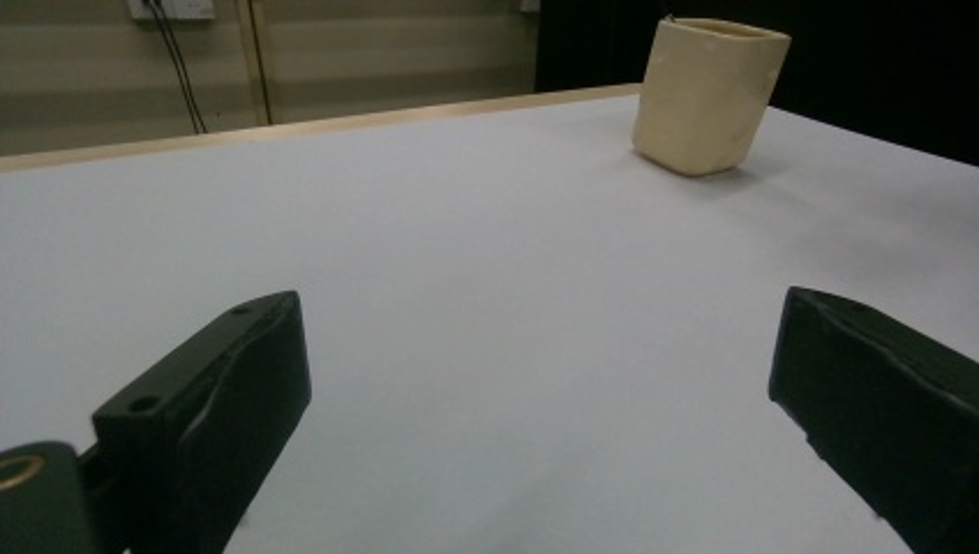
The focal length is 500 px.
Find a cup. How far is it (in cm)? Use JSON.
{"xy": [714, 58], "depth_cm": 36.1}
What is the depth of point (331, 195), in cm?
33.8
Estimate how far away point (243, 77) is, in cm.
131.7
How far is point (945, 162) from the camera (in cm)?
49.9
